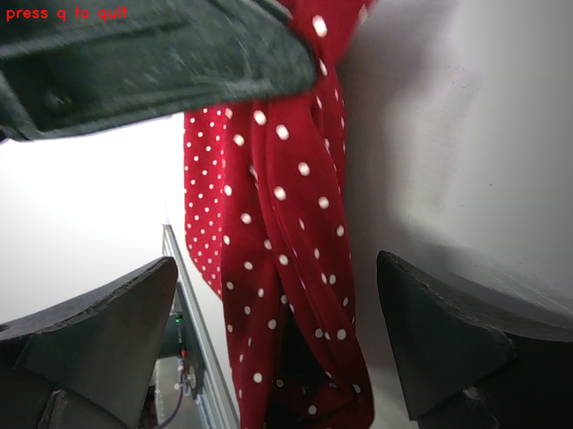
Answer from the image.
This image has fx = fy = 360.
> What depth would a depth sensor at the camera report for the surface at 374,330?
15.4 cm
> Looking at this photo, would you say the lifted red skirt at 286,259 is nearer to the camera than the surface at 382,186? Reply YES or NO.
YES
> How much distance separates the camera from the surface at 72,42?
9.3 cm
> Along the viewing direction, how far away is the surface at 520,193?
9.7 cm
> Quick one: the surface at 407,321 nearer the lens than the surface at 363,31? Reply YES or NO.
YES
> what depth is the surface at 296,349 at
14.7 cm
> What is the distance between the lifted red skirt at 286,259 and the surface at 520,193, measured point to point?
7.3 cm
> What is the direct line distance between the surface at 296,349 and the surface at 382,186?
7.7 cm
